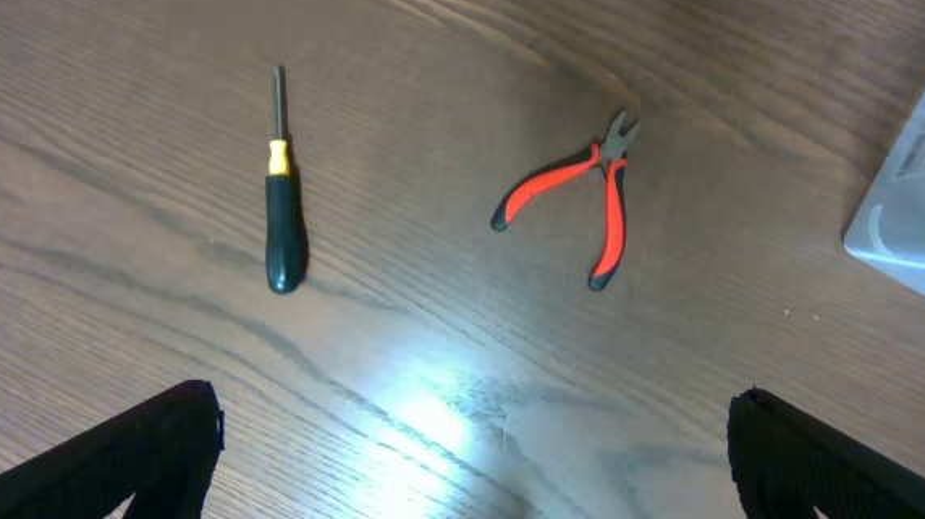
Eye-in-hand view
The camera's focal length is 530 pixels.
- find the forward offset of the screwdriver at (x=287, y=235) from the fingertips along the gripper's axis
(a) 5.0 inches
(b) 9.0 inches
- (b)
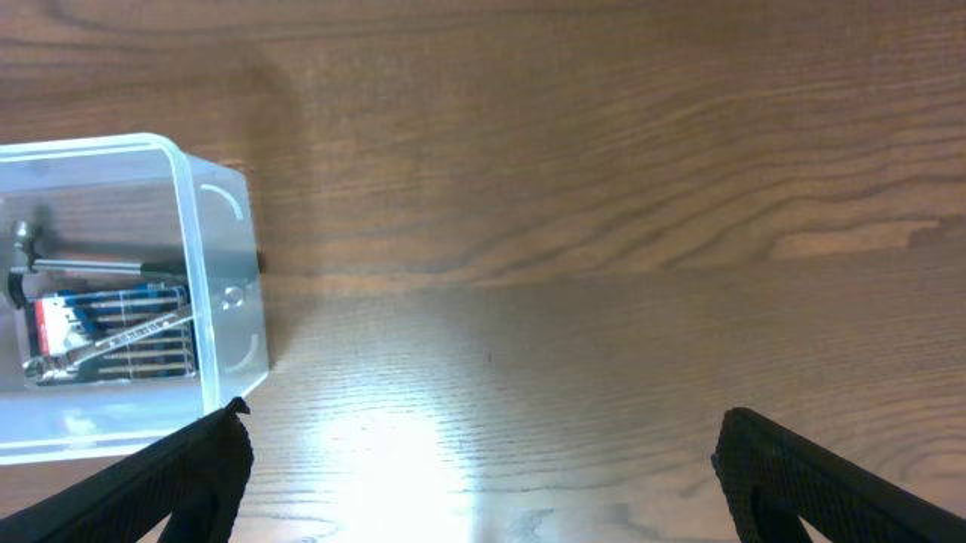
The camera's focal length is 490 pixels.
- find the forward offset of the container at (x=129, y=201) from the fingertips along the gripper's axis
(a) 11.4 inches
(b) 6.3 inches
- (a)
